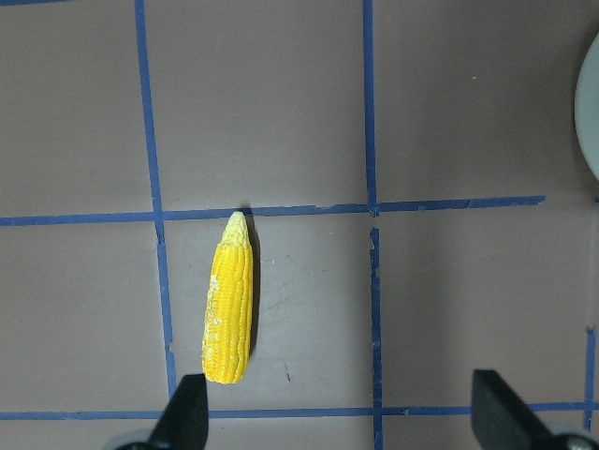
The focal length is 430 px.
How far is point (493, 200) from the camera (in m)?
0.47
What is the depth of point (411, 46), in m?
0.45
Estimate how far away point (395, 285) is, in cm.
48.5
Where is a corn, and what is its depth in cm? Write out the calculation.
Pixel: (226, 342)
Endpoints: (223, 383), (235, 212)
Span in the image = sqrt((235 - 223)**2 + (383 - 212)**2) = 171 px
True span ~ 18.1 cm
Depth = focal length * true span / span in the image = 430 * 18.1 / 171 = 45.5 cm
